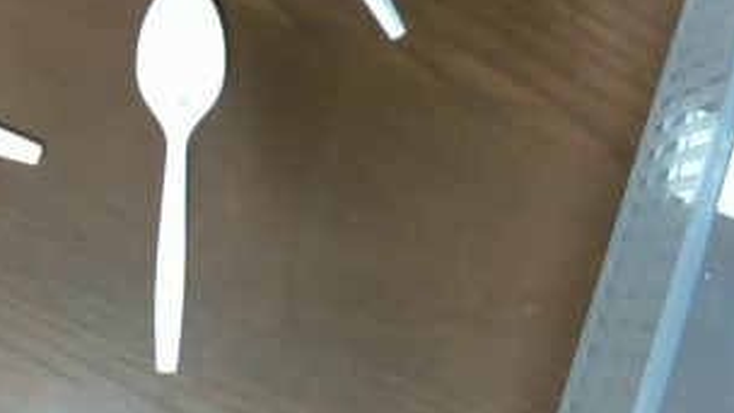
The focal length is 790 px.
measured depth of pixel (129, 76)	34cm.
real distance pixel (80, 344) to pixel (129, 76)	12cm.
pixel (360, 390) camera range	35cm.
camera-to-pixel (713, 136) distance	30cm.
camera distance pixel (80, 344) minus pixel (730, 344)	-5cm.
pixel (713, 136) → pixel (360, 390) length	18cm.
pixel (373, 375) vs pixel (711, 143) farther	Pixel (373, 375).
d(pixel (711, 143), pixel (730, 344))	13cm.
